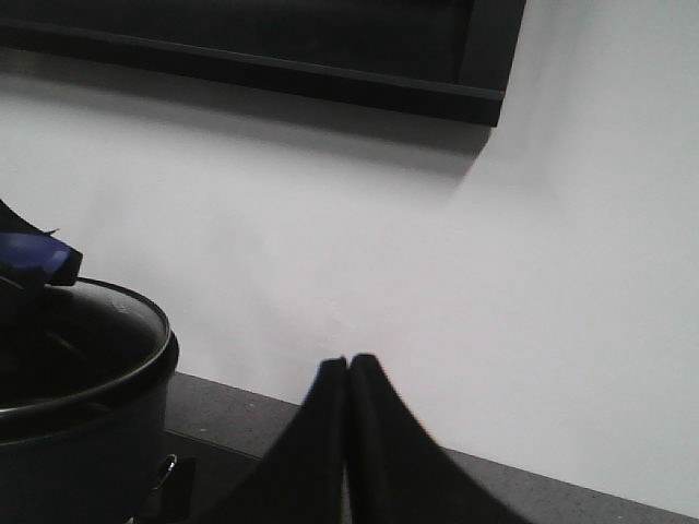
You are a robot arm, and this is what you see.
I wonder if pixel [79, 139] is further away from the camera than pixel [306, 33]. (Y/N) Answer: Y
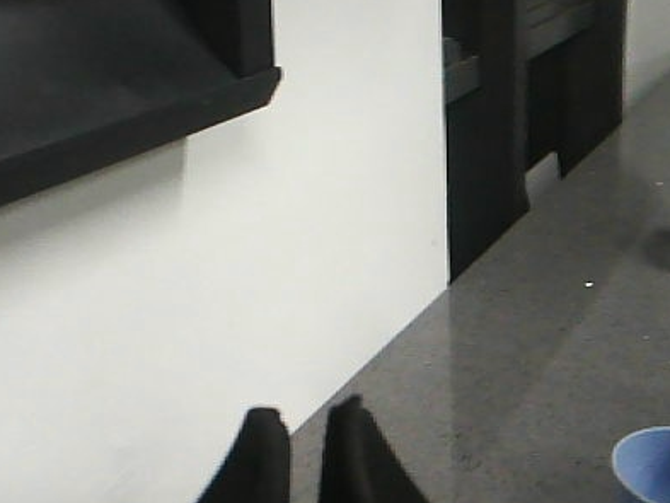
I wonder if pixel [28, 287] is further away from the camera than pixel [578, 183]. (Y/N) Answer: N
